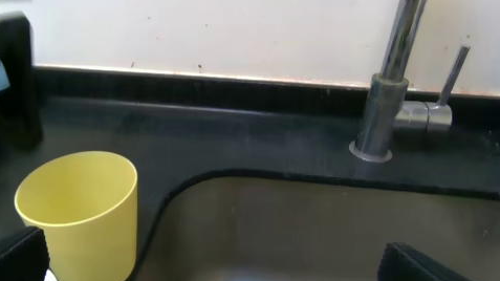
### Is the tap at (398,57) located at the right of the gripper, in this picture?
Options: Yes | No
Yes

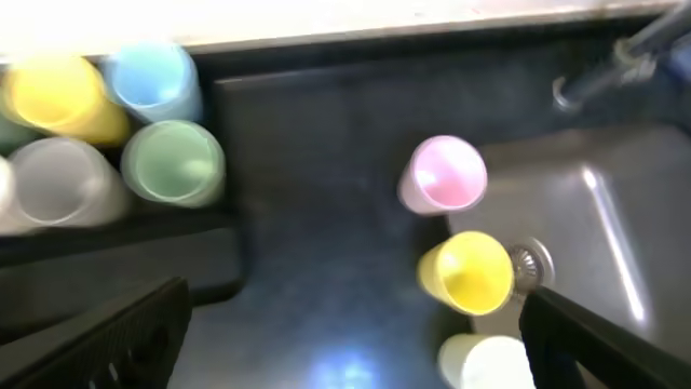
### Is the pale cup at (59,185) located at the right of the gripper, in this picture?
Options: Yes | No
No

